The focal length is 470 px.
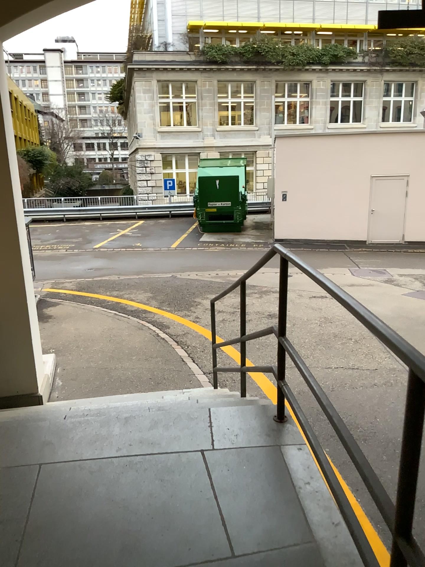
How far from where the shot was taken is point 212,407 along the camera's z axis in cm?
271

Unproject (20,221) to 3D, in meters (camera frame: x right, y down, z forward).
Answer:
(-1.68, -0.49, 4.12)

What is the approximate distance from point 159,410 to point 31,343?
211 cm

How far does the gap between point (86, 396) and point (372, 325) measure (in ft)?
11.4

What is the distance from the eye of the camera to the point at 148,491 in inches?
78.3

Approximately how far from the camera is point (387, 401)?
460 cm

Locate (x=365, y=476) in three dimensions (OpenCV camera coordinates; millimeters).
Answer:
(411, 532, 1257)

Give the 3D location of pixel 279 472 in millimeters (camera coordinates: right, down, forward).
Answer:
(303, 874, 2113)

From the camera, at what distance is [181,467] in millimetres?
2148

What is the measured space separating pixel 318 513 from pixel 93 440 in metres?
1.15

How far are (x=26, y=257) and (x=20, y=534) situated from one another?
2883 mm

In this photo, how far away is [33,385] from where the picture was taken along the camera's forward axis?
432 cm

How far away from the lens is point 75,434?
242 cm

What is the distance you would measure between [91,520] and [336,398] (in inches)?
127

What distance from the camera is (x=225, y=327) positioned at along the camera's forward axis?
485cm

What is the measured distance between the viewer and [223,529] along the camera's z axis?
1771 millimetres

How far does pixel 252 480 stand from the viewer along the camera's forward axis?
2051 mm
